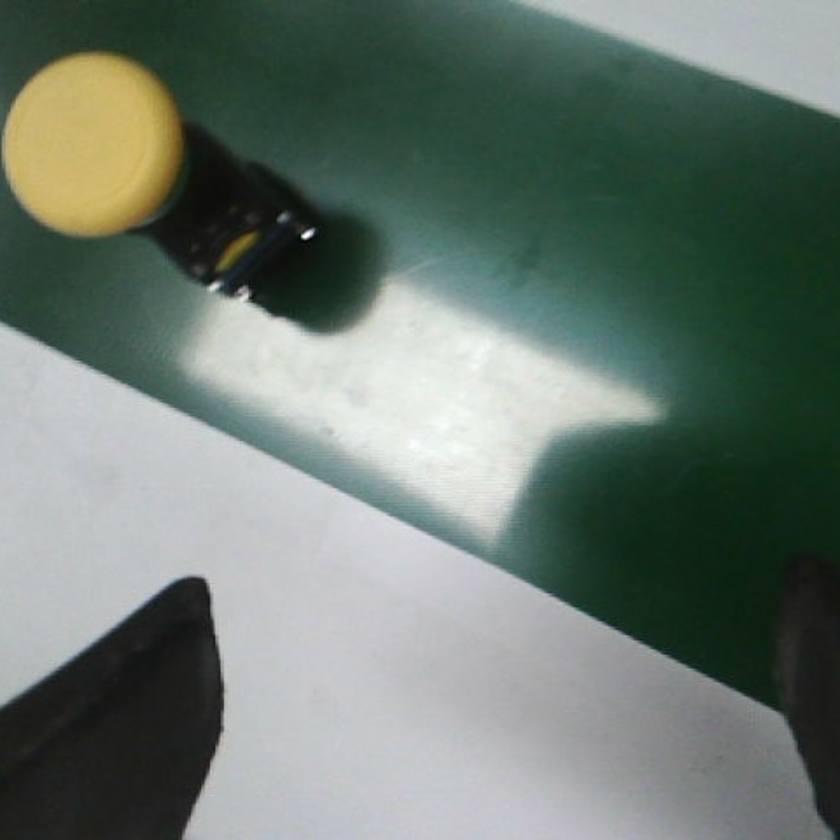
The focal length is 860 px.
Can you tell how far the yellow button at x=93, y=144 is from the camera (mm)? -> 167 millimeters
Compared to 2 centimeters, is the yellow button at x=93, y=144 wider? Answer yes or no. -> yes
